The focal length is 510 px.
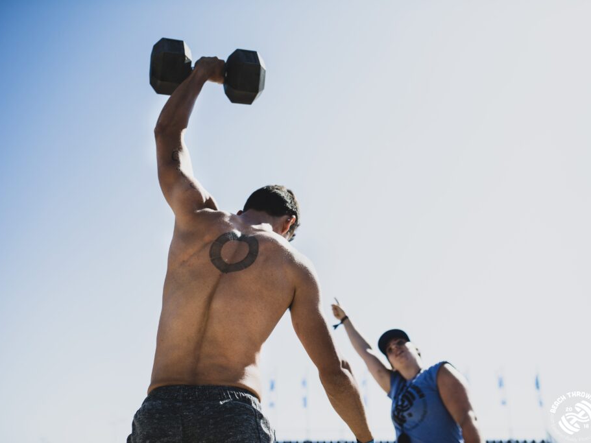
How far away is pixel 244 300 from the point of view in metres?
1.78

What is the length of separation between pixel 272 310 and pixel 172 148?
2.82ft

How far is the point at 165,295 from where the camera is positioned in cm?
185

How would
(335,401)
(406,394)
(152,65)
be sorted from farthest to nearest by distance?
(406,394) → (152,65) → (335,401)

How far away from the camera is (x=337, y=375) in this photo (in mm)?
1809

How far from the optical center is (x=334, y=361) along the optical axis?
71.7 inches

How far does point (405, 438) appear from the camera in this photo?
3.32 m

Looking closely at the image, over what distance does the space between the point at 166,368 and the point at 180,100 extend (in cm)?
132

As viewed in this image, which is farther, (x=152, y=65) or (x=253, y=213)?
(x=152, y=65)

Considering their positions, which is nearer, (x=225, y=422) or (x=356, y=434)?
(x=225, y=422)

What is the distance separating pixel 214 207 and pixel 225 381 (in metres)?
0.74

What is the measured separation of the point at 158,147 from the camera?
2.22 meters

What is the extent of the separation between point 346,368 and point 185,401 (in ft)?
1.98

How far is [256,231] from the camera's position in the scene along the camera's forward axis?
2.05 meters

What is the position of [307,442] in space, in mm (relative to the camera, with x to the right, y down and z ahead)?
(594, 10769, 24765)

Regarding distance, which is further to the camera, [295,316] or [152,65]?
[152,65]

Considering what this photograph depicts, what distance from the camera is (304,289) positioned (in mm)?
1910

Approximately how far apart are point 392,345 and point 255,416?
237 cm

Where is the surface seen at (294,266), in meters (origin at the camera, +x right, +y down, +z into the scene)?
(0.00, 0.17, 1.93)

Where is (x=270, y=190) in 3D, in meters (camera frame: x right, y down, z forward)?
(-0.12, -0.14, 2.30)

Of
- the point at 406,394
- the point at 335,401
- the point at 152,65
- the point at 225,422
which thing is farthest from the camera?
the point at 406,394

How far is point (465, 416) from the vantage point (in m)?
3.03

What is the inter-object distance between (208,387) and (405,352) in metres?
2.44
